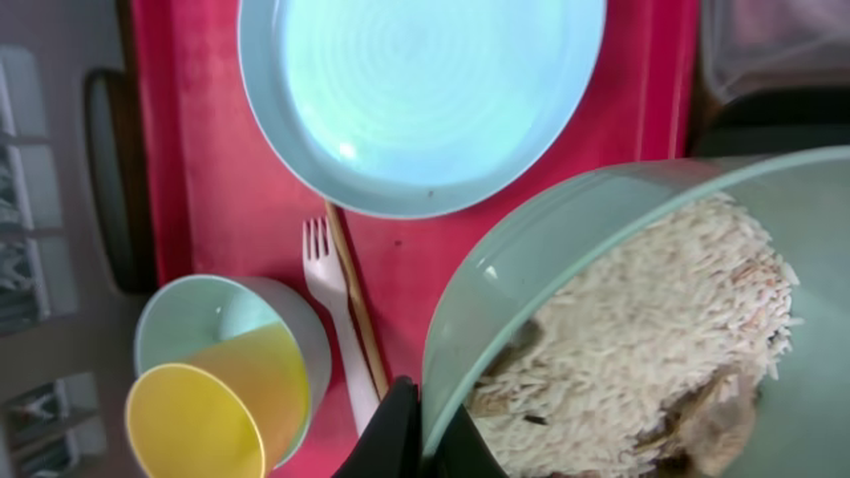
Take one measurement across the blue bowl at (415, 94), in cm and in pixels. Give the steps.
Actual size ≈ 16.9 cm
Opposite edges: (253, 108), (574, 108)
Apparent size = 574 - 253 = 321 px
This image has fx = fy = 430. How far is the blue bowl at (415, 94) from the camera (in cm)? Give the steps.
Depth = focal length × actual size / apparent size = 430 × 16.9 / 321 = 22.6 cm
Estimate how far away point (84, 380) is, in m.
0.26
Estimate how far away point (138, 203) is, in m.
0.29
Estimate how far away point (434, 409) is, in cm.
7.1
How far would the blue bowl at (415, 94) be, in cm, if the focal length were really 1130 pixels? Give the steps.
Depth = focal length × actual size / apparent size = 1130 × 16.9 / 321 = 59.5 cm
